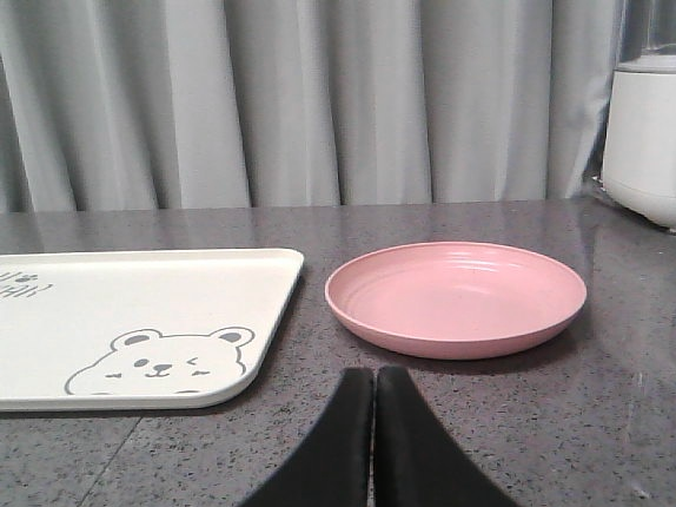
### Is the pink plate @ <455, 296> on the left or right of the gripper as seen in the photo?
right

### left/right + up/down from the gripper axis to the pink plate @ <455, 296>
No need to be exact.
right 7cm, then down 13cm

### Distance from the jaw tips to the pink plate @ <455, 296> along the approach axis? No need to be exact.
around 34cm

